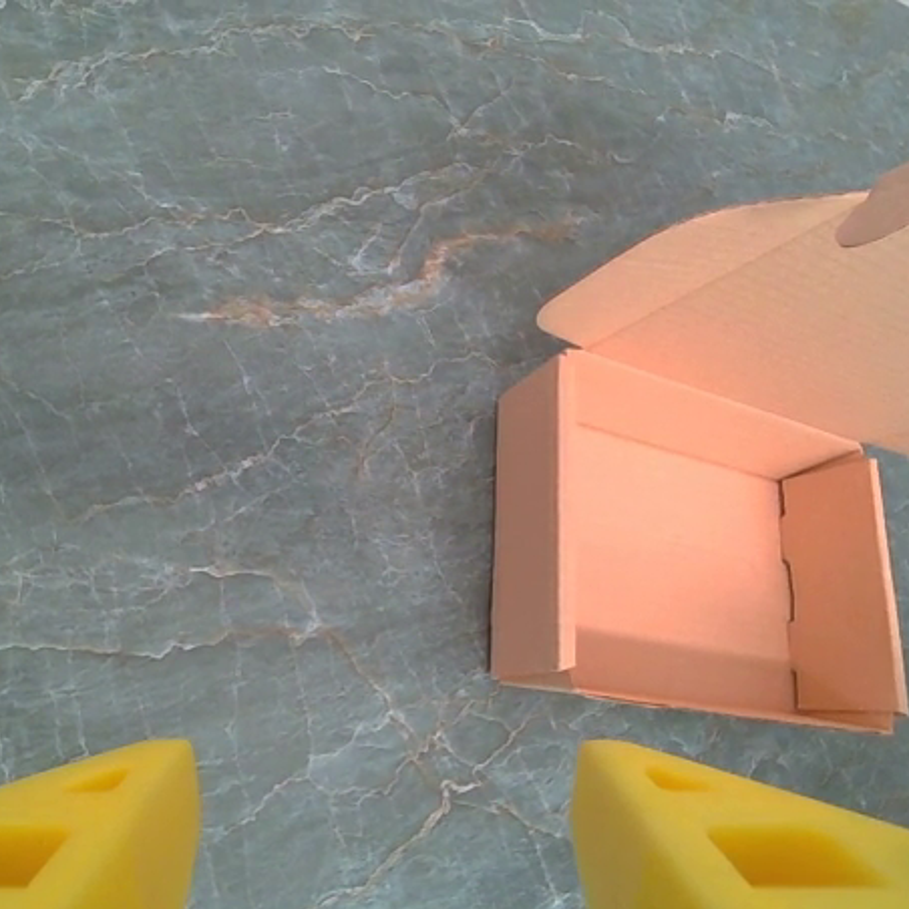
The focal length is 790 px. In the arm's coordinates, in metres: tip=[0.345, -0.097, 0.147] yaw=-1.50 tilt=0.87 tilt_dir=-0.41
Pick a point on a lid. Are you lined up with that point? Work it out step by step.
Lid: at (787, 302)
Where the gripper would land if lowered straight down: (147, 747)
Offset right in the picture ≈ 0.142 m
Offset up in the picture ≈ 0.114 m
Picture right, in the arm's axes = (cos(yaw), sin(yaw)) = (cos(-1.50), sin(-1.50)) = (0.071, -0.997)
Picture up, in the arm's axes = (-sin(yaw), cos(yaw)) = (0.997, 0.071)
Move = offset right × picture right + offset up × picture up = 0.142 × (0.071, -0.997) + 0.114 × (0.997, 0.071) = (0.124, -0.133) m
New position = tip + move = (0.345, -0.097) + (0.124, -0.133) = (0.469, -0.230) m
Length of the move = √(0.124² + (-0.133)²) = 0.182 m
Lined up (within 0.02 m)? 0.182 ≥ 0.02, so no
